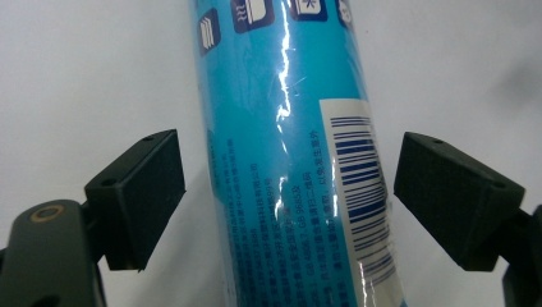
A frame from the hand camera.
At what distance from the camera does the roll at (288, 179) appear? Reply in plain English. -> 0.074 meters.
Would you say the point at (168, 187) sits under 0.2 meters away from the camera? -> yes
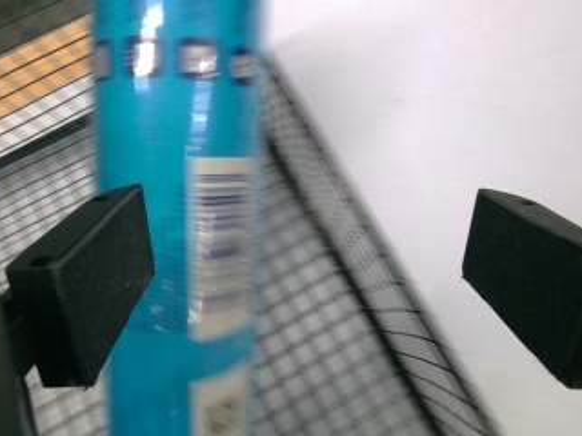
At what distance from the camera does the point at (433, 233) appear? Reply in plain English. -> 0.240 meters.
Would you say the tall blue cylindrical can at (177, 226) sits under 0.088 meters away from the camera? -> no
